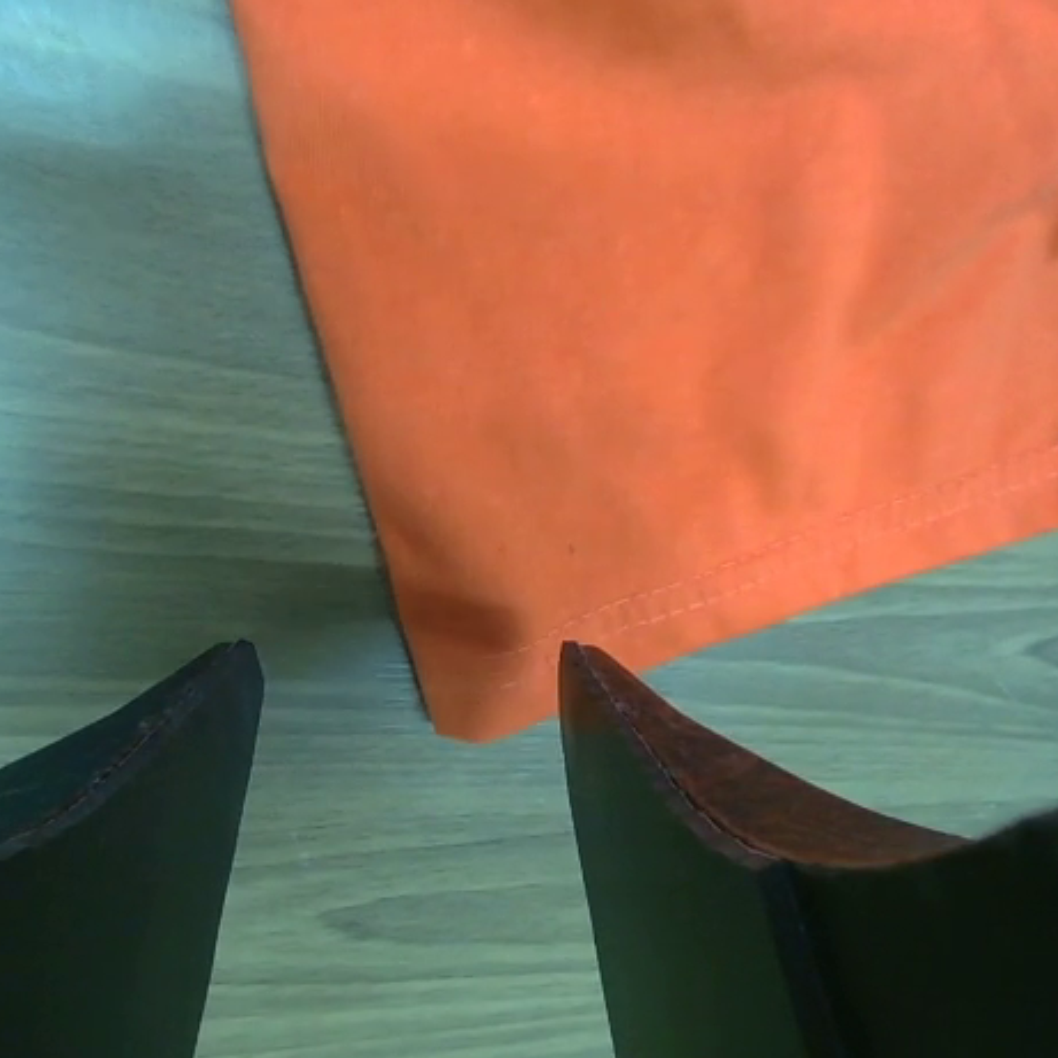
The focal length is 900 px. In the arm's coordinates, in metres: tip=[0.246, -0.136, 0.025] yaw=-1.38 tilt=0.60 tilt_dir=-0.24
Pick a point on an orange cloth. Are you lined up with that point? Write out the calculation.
Orange cloth: at (735, 310)
Spot straight below the gripper: (387, 626)
Error right in the picture ≈ 0.062 m
Error up in the picture ≈ 0.054 m
Picture right, in the arm's axes = (cos(yaw), sin(yaw)) = (cos(-1.38), sin(-1.38)) = (0.190, -0.982)
Picture up, in the arm's axes = (-sin(yaw), cos(yaw)) = (0.982, 0.190)
Move = error right * picture right + error up * picture up = 0.062 * (0.190, -0.982) + 0.054 * (0.982, 0.190) = (0.065, -0.051) m
Goal = tip + move = (0.246, -0.136) + (0.065, -0.051) = (0.311, -0.187) m
Distance to move = sqrt(0.065^2 + (-0.051)^2) = 0.083 m
Lined up (within 0.02 m)? 0.083 >= 0.02, so no
